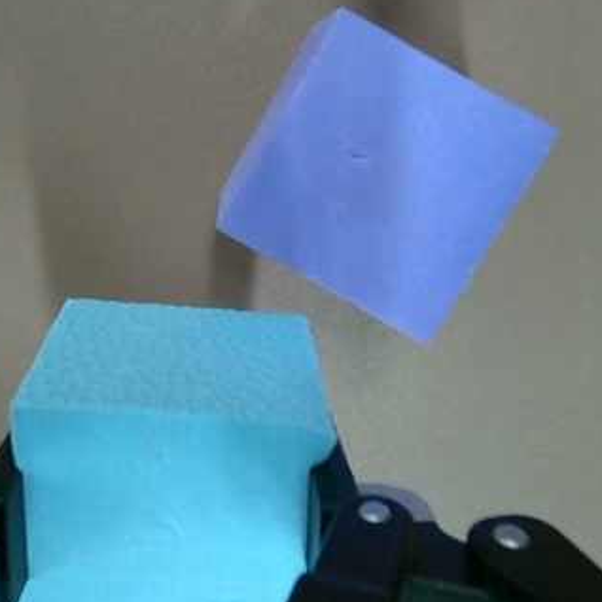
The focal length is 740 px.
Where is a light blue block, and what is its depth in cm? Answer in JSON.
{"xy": [171, 424], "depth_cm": 12.9}
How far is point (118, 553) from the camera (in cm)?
13.4
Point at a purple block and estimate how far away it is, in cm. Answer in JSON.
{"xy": [377, 178], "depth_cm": 17.4}
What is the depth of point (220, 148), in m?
0.233
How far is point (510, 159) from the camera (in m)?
0.173
